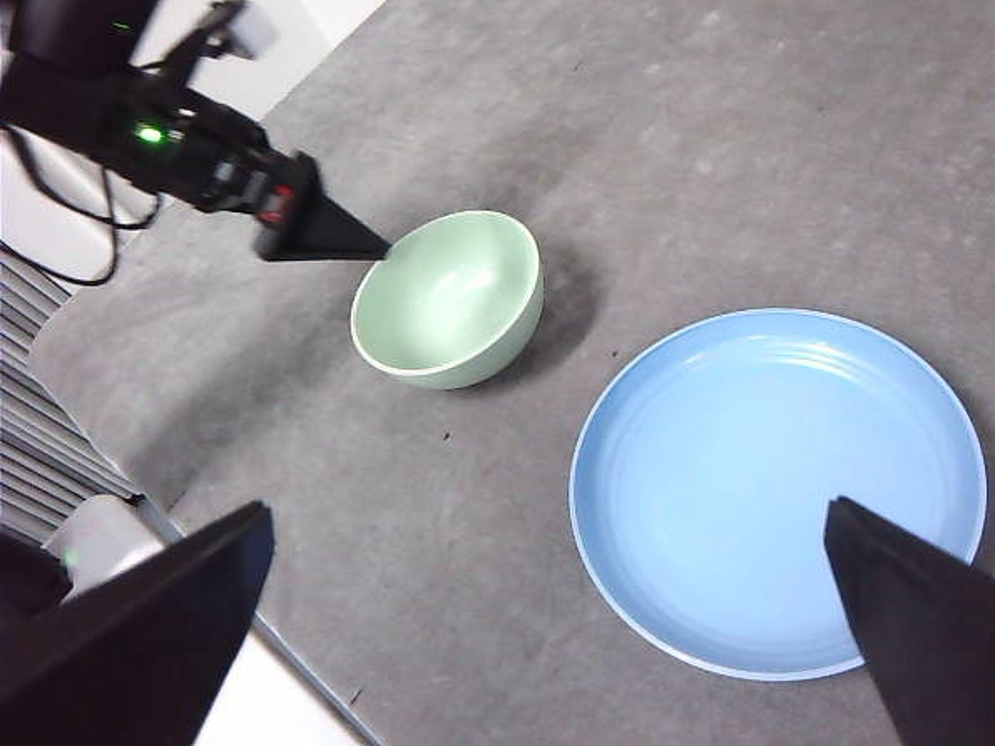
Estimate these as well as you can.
Q1. How much more forward travel do the fingers need to be level with the green bowl at [447, 310]?
A1. 41.3 cm

Q2. How much more forward travel do the fingers need to be level with the blue plate at [723, 440]?
A2. 26.3 cm

Q3. For the blue plate at [723, 440], what's the left/right correction for the gripper?
A3. 9.6 cm to the right

Q4. Please report the left/right offset of the green bowl at [447, 310] from the gripper.
A4. 7.3 cm to the left

